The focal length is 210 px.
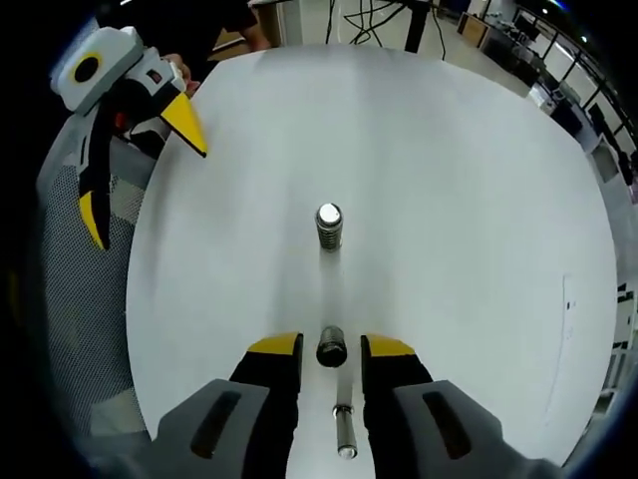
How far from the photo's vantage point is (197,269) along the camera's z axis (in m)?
0.164

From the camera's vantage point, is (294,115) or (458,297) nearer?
(458,297)

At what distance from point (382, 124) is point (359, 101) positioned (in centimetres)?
4.8

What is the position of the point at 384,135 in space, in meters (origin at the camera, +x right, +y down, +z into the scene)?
(0.061, -0.115, 0.197)

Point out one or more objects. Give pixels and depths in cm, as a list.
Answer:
- upright spring (331, 350): 9.2 cm

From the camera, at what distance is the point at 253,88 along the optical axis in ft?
0.758

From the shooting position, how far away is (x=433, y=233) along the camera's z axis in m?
0.168

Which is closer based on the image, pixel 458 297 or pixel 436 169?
pixel 458 297

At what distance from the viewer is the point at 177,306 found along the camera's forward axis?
0.510ft

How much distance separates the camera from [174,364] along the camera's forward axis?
0.458 feet

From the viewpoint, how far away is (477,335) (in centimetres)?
14.2

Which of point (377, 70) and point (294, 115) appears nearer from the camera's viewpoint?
point (294, 115)

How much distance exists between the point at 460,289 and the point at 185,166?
1.030 feet

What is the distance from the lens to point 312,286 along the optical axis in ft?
0.522

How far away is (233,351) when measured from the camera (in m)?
0.145

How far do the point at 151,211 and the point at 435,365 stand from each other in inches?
13.10

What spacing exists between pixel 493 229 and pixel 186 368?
0.332 meters

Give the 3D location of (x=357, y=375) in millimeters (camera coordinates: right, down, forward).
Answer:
(24, 102, 140)
